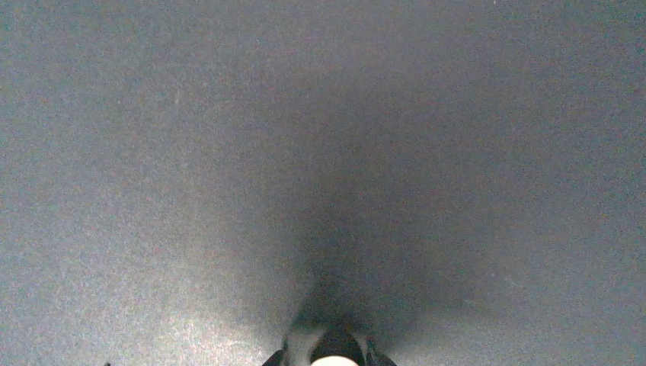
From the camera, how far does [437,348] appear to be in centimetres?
10.9

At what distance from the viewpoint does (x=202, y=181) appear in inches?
4.25

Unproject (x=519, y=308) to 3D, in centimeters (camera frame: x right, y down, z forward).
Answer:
(6.6, 4.1, 10.8)

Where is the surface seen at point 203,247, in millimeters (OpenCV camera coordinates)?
(-38, 21, 109)

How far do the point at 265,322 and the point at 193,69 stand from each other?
86 millimetres

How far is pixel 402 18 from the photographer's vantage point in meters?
0.104

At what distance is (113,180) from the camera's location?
10.8 cm

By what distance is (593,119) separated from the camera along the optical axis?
0.343 ft

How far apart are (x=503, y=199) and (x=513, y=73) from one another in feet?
0.132

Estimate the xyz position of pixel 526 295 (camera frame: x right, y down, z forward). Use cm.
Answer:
(6.8, 3.7, 10.8)

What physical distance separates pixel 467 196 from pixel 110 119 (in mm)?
119

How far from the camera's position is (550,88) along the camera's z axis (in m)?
0.105

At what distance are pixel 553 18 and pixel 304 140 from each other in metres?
0.088

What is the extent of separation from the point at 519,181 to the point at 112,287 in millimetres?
139

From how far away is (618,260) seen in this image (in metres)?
0.107

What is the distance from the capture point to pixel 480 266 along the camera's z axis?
0.107m

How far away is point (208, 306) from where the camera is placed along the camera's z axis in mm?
110

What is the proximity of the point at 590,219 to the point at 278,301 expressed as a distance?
0.105 metres
